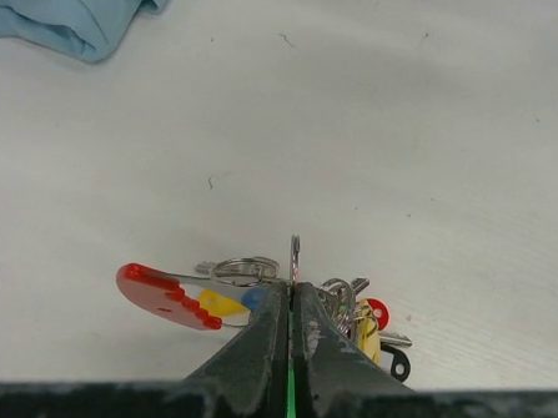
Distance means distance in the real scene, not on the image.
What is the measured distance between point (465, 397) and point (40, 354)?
12.27 inches

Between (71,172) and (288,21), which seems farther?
(288,21)

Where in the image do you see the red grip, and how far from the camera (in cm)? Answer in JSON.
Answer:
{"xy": [160, 292], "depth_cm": 19.2}

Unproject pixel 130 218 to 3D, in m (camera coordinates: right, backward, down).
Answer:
(-0.098, -0.327, 0.007)

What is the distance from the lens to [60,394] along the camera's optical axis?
0.035 m

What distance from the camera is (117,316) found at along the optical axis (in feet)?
0.988

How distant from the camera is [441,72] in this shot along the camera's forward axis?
37.2cm

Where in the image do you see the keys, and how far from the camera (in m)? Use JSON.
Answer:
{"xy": [365, 311], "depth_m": 0.289}

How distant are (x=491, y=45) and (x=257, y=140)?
20.3cm

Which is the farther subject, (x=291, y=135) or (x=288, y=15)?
(x=288, y=15)

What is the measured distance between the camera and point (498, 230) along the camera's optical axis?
320mm

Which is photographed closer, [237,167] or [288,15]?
[237,167]

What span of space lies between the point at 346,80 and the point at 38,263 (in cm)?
25.0

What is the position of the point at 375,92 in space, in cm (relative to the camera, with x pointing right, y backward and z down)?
(7.2, -36.5, -8.7)

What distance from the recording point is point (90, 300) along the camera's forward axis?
0.306m

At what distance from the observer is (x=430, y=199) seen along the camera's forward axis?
0.330m

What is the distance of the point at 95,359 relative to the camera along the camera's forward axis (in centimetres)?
29.1

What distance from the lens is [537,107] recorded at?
0.359m

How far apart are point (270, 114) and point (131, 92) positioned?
0.344 ft
